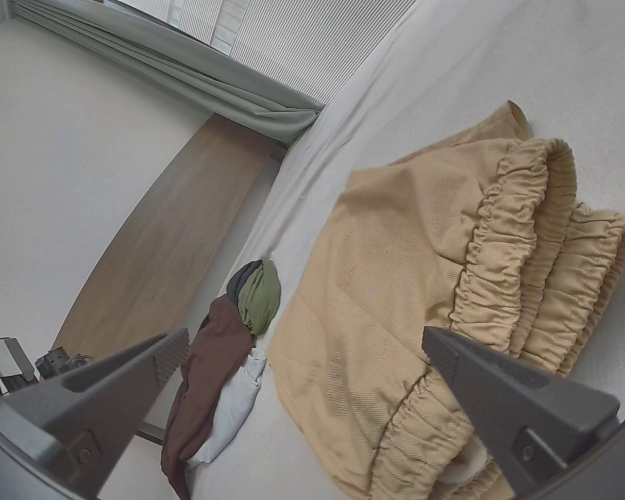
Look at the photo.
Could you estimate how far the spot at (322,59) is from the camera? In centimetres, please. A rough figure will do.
91 centimetres.
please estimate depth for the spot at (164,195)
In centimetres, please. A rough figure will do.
95 centimetres.
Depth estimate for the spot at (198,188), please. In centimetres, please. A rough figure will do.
103 centimetres.
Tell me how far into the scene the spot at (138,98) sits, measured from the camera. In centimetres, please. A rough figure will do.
102 centimetres.
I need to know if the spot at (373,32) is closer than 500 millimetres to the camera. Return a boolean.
False
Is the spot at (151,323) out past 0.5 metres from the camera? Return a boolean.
True
